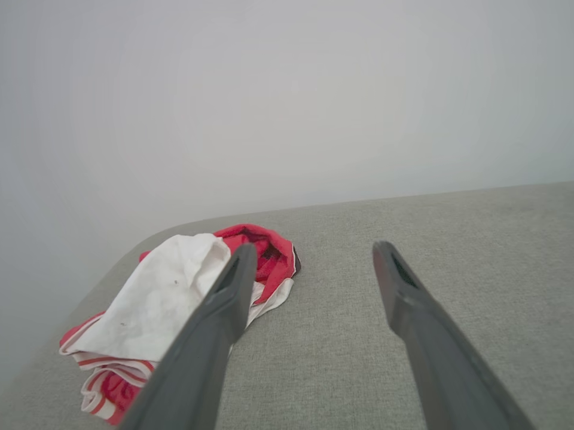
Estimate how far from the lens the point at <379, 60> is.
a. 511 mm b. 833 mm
a

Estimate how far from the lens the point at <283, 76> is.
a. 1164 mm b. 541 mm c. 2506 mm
b

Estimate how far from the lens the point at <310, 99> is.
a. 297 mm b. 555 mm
b

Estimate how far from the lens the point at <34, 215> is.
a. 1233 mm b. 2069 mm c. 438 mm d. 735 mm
d

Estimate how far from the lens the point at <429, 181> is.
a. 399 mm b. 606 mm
b

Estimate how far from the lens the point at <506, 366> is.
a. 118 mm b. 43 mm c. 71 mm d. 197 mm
d

